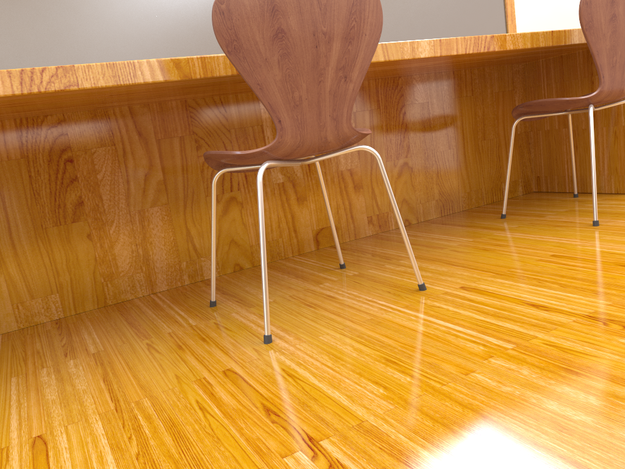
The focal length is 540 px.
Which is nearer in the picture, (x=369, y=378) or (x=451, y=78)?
(x=369, y=378)

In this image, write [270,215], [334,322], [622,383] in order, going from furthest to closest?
[270,215], [334,322], [622,383]

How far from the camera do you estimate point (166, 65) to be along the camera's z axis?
117cm

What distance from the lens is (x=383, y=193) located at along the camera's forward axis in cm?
202

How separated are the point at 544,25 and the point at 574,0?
21 centimetres

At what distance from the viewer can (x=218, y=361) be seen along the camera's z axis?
41.2 inches

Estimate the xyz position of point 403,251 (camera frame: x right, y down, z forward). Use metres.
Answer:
(0.28, 0.05, 1.69)

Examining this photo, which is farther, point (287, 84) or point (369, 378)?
point (287, 84)

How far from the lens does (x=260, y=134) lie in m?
1.77

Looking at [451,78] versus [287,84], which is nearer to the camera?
[287,84]

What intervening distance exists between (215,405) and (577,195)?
179 cm

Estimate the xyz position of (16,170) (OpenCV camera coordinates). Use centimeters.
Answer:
(-79, -17, 144)

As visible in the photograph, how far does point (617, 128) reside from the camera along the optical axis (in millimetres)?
2017

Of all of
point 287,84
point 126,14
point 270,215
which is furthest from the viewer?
point 270,215

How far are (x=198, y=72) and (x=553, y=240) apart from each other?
107cm

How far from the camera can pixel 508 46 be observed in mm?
1645

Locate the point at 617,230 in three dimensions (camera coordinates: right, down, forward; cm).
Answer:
(87, -1, 155)

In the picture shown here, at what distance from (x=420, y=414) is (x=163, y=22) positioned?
4.56 ft

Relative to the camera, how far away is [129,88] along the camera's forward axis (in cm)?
119

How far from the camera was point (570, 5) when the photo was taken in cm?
287

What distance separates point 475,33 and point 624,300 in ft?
5.00

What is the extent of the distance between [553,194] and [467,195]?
15.0 inches

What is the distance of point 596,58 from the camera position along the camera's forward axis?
161cm
